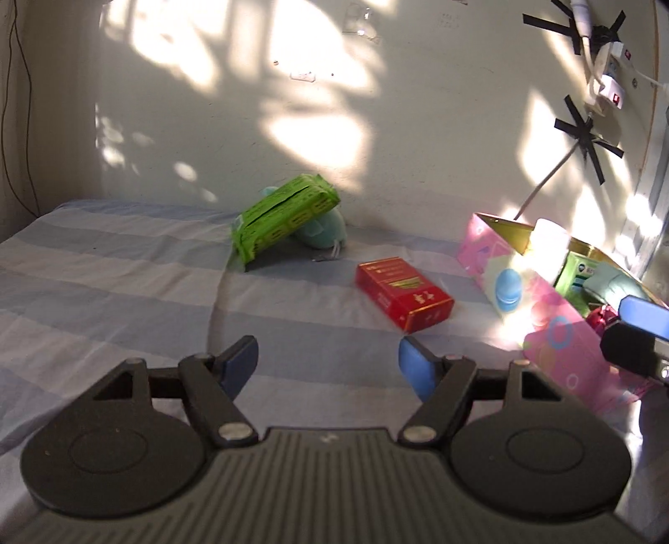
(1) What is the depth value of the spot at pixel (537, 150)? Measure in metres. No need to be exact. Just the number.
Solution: 0.40
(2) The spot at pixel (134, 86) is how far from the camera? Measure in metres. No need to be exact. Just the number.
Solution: 0.34
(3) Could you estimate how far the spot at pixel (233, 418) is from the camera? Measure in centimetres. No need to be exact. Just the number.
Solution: 7
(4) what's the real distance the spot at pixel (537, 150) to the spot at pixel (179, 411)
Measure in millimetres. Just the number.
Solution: 572
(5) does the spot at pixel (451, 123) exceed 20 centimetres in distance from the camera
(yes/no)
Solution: yes
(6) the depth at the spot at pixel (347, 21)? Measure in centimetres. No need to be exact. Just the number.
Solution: 31
